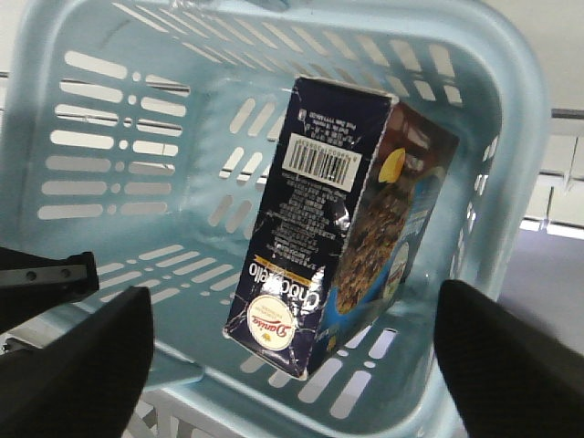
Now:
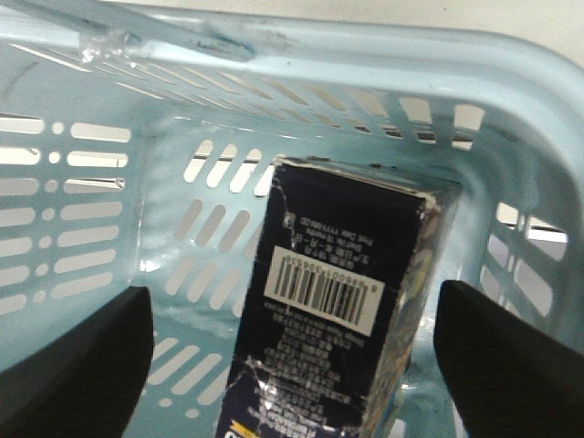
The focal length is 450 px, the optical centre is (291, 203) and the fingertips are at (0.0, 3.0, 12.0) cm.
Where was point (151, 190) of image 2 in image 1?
[203, 139]
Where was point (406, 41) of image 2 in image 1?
out of view
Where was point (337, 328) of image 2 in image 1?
[329, 188]
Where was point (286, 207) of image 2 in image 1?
[300, 106]
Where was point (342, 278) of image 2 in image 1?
[335, 153]
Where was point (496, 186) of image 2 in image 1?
[483, 137]
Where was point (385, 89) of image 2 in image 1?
[377, 32]
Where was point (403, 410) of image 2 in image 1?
[396, 322]
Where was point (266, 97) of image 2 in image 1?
[298, 50]
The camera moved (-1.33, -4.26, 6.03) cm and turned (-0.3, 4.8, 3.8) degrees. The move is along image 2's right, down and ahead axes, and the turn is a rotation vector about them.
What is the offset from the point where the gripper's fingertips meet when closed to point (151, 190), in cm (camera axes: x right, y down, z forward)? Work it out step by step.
In image 1: (203, 139)
Lens distortion: small
Corrected for the turn = (203, 139) rotated by (0.3, -4.8, -3.8) degrees = (159, 143)
Shift in y = 143 - 190 = -47 px
Pixels from centre = 143 - 203 = -60 px
Depth = (focal length · move down - pixels from centre · move ahead) / shift = (450 · (-4.26) - (-60) · 6.03) / (-47) = (-1917 - (-361.8)) / (-47) = -1555.2 / (-47) = 33.1 cm
Right of the camera = (x - centre x) · depth / focal length = (151 - 291) · 33.1 / 450 = -10.3 cm
Down from the camera = (y - centre y) · depth / focal length = (190 - 203) · 33.1 / 450 = -1.0 cm
Offset = (right, down, depth) - fingertips = (-10.3, -1.0, 33.1) - (0.0, 3.0, 12.0) = (-10.3, -4.0, 21.1) cm
Between the fingers? no
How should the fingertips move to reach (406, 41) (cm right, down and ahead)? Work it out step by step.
In image 1: out of view, so can't triangulate
Depth ≈ 10.9 cm
Right of the camera = (x - centre x) · depth / focal length = (406 - 291) · 10.9 / 450 = 2.8 cm
Down from the camera = (y - centre y) · depth / focal length = (41 - 203) · 10.9 / 450 = -3.9 cm
Offset = (right, down, depth) - fingertips = (2.8, -3.9, 10.9) - (0.0, 3.0, 12.0) = (2.8, -6.9, -1.1) cm
Between the fingers? no
